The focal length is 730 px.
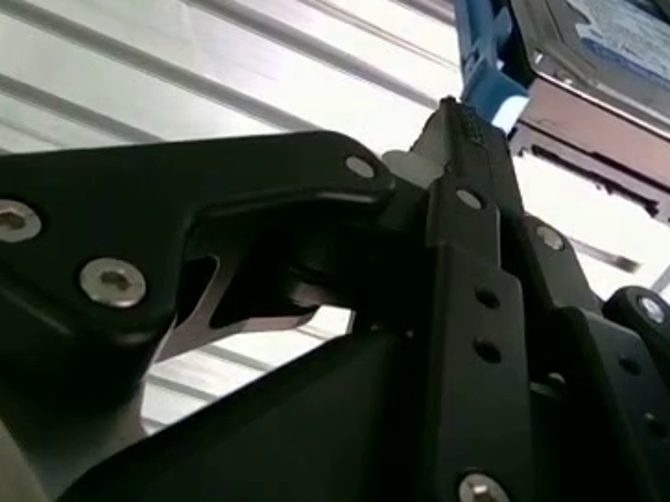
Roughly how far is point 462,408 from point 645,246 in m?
0.336

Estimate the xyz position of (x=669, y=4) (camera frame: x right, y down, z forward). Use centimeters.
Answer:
(13.2, -9.7, 27.1)

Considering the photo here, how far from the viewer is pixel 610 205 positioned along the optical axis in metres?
0.360

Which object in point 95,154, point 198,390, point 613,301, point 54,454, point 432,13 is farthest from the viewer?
point 198,390

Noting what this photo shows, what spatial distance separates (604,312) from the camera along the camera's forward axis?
11.3cm

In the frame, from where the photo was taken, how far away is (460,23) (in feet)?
0.711

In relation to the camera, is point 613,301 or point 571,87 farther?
point 571,87

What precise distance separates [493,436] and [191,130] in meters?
0.303

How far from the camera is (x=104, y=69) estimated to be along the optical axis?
0.337 meters

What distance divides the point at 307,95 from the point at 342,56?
0.083ft

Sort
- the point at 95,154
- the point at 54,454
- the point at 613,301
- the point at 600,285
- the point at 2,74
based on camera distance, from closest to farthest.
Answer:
the point at 54,454 → the point at 95,154 → the point at 613,301 → the point at 2,74 → the point at 600,285

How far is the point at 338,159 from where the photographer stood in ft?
0.372

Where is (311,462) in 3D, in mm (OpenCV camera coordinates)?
(-2, 20, 71)

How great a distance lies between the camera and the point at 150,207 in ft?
0.287

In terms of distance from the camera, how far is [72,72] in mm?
339

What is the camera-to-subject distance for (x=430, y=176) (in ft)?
0.425

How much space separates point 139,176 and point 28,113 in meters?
0.294

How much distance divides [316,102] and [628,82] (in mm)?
182

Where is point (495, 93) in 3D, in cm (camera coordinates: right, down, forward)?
(3.6, -3.5, 15.8)

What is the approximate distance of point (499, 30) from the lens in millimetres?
179

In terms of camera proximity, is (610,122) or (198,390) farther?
(198,390)

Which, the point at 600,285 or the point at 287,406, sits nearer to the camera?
the point at 287,406

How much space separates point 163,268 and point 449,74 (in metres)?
0.267
